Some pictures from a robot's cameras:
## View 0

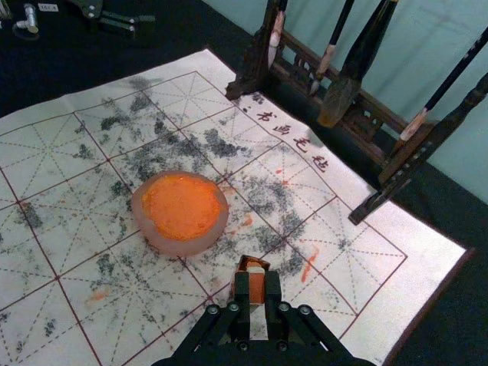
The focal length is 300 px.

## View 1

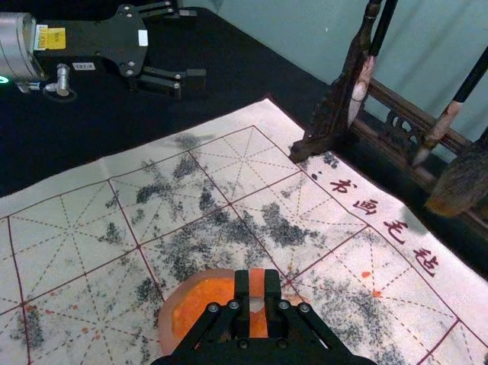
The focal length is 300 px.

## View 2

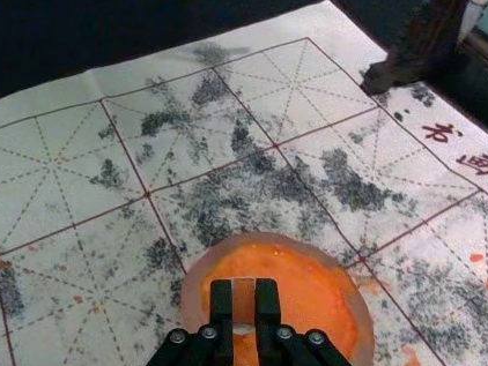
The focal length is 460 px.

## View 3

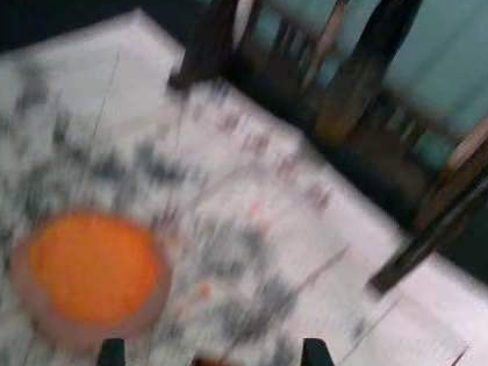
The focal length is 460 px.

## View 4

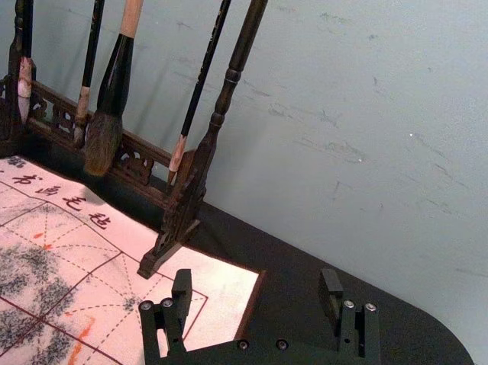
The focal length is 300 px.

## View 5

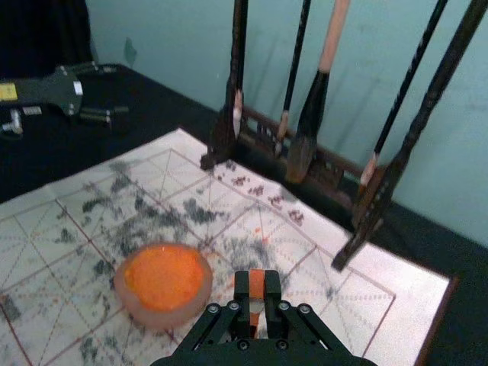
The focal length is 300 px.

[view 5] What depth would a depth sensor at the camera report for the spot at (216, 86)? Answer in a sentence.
The camera sees the spot at (216, 86) at a depth of 61.8 cm.

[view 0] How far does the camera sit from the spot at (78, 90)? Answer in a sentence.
Seen from the camera, the spot at (78, 90) lies at a depth of 42.0 cm.

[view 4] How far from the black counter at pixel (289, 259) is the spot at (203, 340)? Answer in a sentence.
Between the spot at (203, 340) and the black counter at pixel (289, 259), the distance is 16.9 cm.

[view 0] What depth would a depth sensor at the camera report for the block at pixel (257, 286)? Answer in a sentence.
The camera sees the block at pixel (257, 286) at a depth of 15.3 cm.

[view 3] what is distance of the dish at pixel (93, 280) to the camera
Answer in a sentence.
The z-distance from the camera to the dish at pixel (93, 280) is 27.2 cm.

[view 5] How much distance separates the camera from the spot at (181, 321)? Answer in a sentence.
The camera sees the spot at (181, 321) at a depth of 28.3 cm.

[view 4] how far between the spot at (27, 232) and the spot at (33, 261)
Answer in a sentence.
The segment joining the spot at (27, 232) and the spot at (33, 261) has a length of 3.8 cm.

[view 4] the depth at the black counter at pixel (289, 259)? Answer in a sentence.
From the lens, the black counter at pixel (289, 259) is about 39.1 cm away.

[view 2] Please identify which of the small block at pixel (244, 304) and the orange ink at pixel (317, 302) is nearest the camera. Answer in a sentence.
Of the two, the small block at pixel (244, 304) and the orange ink at pixel (317, 302), the one nearest the camera is the small block.

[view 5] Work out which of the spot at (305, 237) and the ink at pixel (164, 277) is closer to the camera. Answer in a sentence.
Of the two, the spot at (305, 237) and the ink at pixel (164, 277), the one nearest the camera is the ink at pixel (164, 277).

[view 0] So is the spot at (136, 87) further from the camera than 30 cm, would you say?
yes

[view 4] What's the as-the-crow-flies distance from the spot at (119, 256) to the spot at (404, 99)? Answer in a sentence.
From the spot at (119, 256) to the spot at (404, 99) it is 35.3 cm.

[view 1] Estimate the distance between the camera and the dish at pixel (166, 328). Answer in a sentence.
Judging by eye, the dish at pixel (166, 328) is 21.9 cm from the camera.

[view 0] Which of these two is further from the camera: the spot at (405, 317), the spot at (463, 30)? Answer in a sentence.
From the camera's viewpoint, the farther of the spot at (405, 317) and the spot at (463, 30) is the spot at (463, 30).

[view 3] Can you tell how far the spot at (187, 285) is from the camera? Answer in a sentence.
The distance between the lens and the spot at (187, 285) is 30.3 cm.

